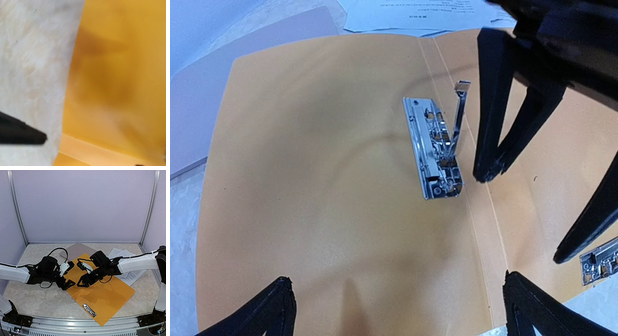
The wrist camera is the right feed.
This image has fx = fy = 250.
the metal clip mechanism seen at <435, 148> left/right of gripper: right
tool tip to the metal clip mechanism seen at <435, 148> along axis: 13 centimetres
